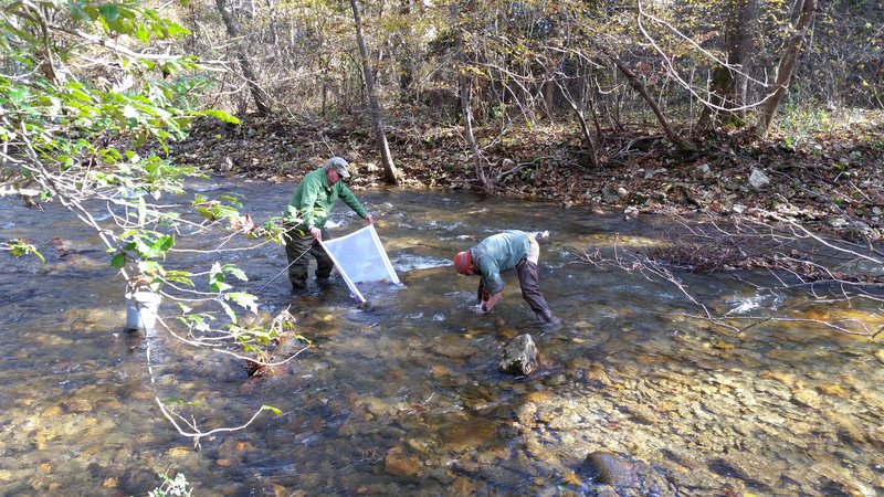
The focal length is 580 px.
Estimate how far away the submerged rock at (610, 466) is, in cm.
384.0
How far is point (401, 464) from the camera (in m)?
3.99
